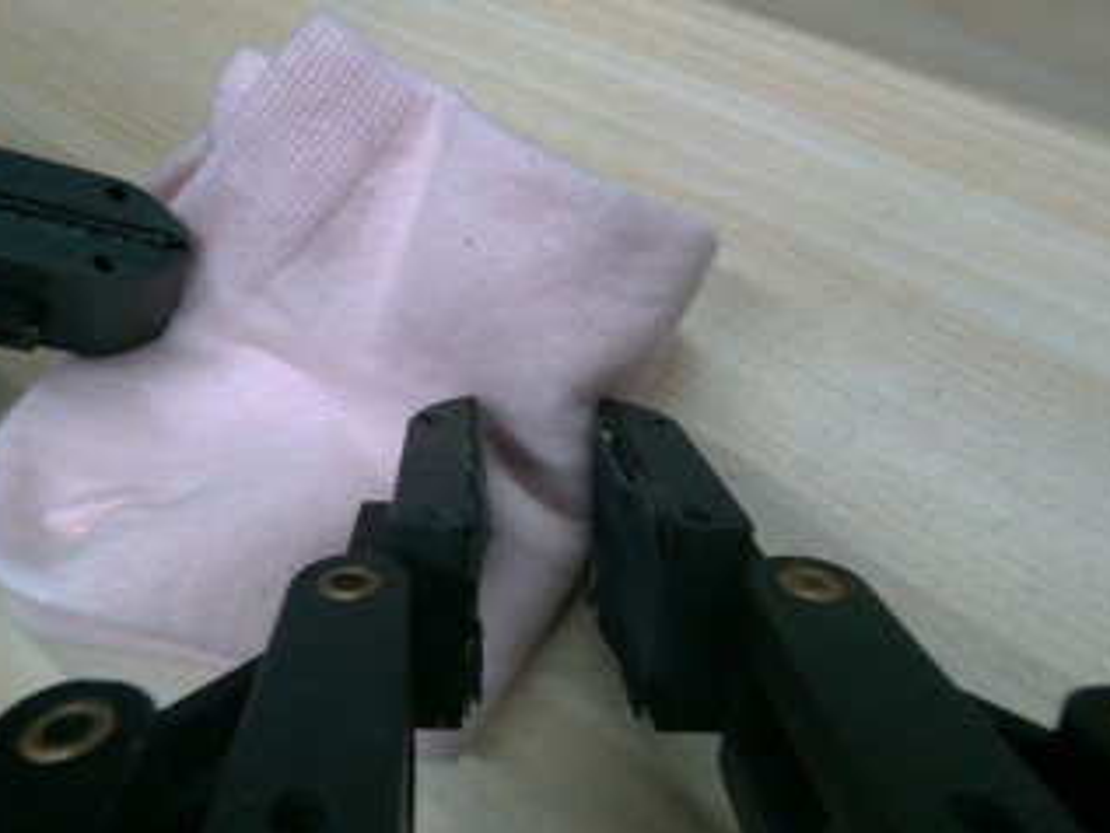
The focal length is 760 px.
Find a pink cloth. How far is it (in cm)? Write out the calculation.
Location: (425, 271)
Endpoints: (197, 660), (498, 131)
Size in the image = √((498 − 197)² + (660 − 131)²) = 609 px
Physical size ≈ 7.5 cm
Distance = focal length × physical size / size in the image = 760 × 7.5 / 609 = 9.4 cm
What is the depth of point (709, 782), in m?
0.099
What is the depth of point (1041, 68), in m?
0.124
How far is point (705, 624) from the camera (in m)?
0.071
